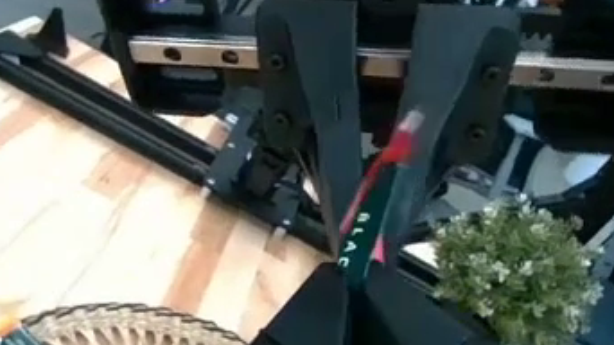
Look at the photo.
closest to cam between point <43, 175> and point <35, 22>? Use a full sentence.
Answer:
For point <43, 175> versus point <35, 22>, closer to the camera is point <43, 175>.
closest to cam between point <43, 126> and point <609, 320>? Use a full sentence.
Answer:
For point <43, 126> versus point <609, 320>, closer to the camera is point <43, 126>.
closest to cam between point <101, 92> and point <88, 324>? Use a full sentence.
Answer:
For point <101, 92> versus point <88, 324>, closer to the camera is point <88, 324>.
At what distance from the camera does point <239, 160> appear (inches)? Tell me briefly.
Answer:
The picture puts point <239, 160> at a depth of 30.3 inches.
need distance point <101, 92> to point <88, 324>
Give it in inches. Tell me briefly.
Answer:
From point <101, 92> to point <88, 324> it is 14.4 inches.
